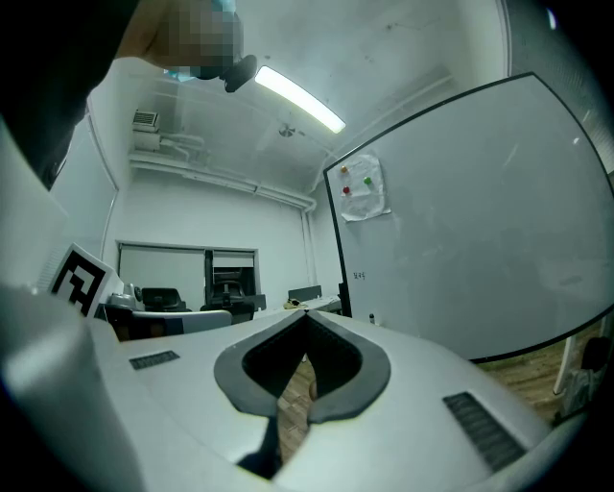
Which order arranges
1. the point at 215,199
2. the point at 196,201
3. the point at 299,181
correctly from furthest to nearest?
the point at 299,181
the point at 215,199
the point at 196,201

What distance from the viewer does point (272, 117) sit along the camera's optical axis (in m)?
1.494

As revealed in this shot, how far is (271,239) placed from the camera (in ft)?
8.918

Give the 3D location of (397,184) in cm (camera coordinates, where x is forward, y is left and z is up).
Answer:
(44.8, -31.9, 20.4)

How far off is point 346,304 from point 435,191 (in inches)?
20.65

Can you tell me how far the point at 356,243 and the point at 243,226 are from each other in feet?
7.613

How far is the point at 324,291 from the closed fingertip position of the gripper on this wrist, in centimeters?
305.9

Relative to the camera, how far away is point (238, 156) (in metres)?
2.306

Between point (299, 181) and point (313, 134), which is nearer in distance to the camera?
point (313, 134)

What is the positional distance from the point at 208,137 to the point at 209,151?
301 mm

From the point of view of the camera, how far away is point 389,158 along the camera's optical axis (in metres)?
0.464

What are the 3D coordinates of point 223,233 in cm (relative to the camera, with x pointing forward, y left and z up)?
(217.7, 139.9, 13.5)

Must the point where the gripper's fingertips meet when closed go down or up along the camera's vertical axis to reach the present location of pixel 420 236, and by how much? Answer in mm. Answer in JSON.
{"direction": "up", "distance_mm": 70}

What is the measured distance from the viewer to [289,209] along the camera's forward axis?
3.182 meters

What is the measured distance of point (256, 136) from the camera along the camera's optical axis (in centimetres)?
205.2

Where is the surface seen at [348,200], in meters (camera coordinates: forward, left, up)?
(0.594, -0.173, 0.179)

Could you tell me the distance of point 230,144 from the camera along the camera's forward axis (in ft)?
6.674

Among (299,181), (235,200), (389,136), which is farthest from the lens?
(299,181)

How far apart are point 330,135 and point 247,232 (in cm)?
231.3

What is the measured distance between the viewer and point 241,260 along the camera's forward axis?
2375 mm

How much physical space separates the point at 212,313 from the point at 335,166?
2.395ft

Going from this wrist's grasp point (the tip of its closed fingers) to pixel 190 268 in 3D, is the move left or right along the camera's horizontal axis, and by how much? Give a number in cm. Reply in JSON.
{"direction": "left", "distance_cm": 173.1}

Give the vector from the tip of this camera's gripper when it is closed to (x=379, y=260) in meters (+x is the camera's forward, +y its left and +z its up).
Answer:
(0.380, -0.262, -0.014)

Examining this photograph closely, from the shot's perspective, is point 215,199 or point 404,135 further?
point 215,199

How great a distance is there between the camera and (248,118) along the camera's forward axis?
1713mm

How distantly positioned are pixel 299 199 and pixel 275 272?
1.616 metres

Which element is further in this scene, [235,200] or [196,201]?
[235,200]
